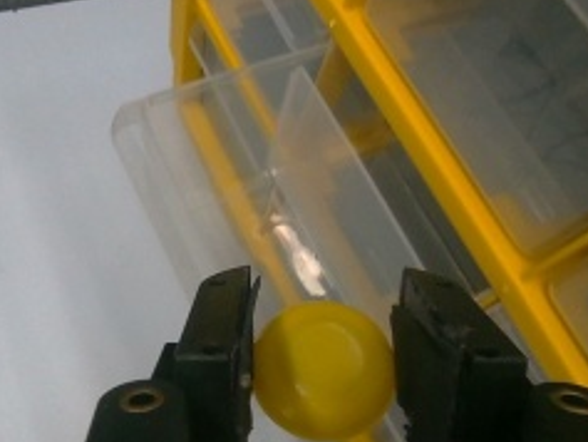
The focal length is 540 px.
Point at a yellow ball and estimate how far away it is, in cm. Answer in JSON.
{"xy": [321, 348], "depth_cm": 8.7}
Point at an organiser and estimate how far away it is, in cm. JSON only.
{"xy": [581, 95], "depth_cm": 14.4}
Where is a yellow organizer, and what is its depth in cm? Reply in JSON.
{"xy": [296, 175], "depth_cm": 25.9}
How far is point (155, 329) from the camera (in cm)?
36.4
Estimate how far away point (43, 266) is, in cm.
36.5
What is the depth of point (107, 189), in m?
0.395
